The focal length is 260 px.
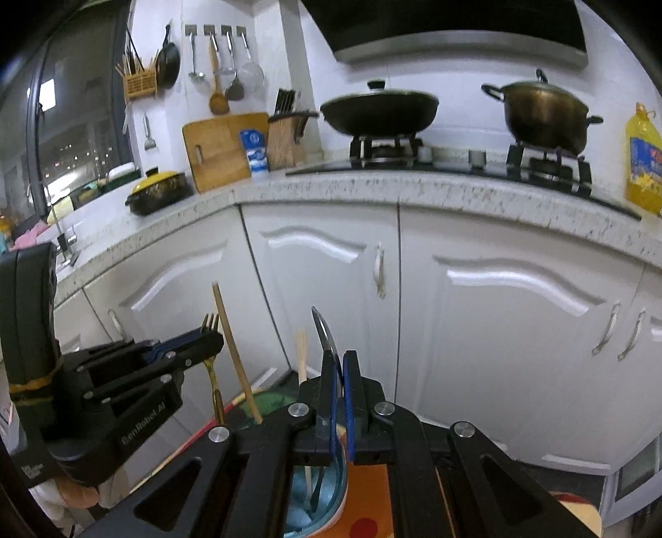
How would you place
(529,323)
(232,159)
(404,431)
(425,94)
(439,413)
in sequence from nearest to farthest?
(404,431), (529,323), (425,94), (439,413), (232,159)

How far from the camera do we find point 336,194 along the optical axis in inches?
16.39

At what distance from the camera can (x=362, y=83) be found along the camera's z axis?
2.421 feet

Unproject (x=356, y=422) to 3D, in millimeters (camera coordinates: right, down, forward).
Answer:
(8, 43, 77)

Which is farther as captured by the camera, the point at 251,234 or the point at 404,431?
the point at 251,234

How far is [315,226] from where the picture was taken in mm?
515

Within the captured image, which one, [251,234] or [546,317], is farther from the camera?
[251,234]

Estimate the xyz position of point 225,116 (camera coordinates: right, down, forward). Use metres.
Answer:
(-0.411, -0.675, 0.735)

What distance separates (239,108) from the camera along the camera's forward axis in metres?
0.786

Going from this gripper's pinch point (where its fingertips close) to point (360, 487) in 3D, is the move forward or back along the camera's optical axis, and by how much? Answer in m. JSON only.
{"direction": "forward", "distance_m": 0.098}

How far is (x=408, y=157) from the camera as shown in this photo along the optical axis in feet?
1.836

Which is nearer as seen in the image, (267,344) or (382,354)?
(382,354)

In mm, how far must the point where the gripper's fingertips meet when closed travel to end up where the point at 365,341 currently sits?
502

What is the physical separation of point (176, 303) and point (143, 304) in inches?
3.63

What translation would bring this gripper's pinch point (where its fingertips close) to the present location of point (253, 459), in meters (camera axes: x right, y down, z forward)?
(-0.023, 0.009, -0.072)

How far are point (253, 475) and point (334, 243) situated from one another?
48.6 centimetres

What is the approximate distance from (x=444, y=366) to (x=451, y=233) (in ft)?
0.965

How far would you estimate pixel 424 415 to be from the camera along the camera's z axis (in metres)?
0.638

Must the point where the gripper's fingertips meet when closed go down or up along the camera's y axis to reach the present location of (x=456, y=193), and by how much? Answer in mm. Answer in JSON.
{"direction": "up", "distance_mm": 173}

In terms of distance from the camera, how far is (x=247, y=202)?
0.607 meters

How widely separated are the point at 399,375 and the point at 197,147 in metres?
0.982

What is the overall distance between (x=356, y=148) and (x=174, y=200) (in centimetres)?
65.1

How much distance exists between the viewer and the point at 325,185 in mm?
421

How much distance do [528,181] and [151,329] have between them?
84.2 cm

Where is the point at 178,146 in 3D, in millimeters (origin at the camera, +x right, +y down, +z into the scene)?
(-625, -597, 766)

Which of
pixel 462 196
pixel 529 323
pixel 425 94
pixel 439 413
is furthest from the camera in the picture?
pixel 439 413

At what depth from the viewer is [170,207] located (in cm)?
63.8
